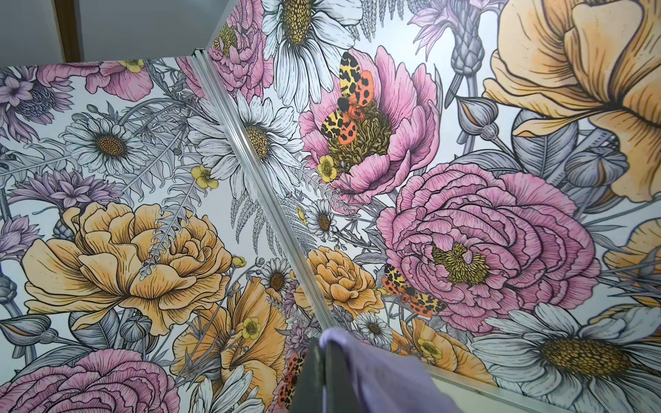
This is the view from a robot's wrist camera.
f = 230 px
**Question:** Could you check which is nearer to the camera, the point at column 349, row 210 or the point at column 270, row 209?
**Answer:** point at column 349, row 210

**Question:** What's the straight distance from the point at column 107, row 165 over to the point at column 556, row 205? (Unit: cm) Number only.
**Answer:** 80.3

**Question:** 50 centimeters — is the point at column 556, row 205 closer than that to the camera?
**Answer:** Yes

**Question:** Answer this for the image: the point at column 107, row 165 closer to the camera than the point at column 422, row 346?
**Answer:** Yes

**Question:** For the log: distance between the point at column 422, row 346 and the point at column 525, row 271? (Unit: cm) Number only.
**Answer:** 34.4

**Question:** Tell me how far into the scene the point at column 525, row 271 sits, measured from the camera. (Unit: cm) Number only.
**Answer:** 38.8

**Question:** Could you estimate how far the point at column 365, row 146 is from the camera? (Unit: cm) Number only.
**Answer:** 47.4

